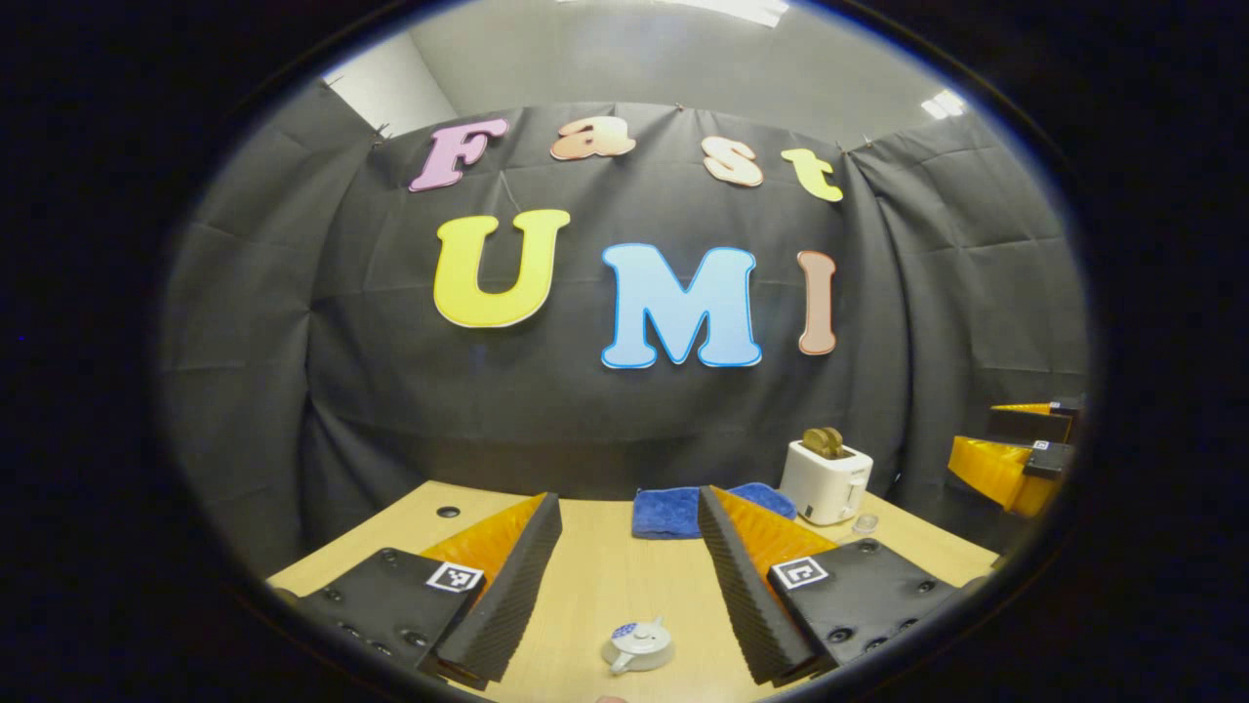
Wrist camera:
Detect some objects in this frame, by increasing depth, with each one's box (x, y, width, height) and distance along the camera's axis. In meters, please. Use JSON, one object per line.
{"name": "white toaster", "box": [779, 441, 94, 84], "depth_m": 0.499}
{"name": "blue towel", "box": [632, 482, 164, 57], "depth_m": 0.607}
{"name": "yellow letter U", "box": [433, 210, 137, 117], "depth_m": 0.650}
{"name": "blue letter M", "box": [602, 243, 160, 125], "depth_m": 0.695}
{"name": "brown letter I", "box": [797, 251, 39, 104], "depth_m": 0.735}

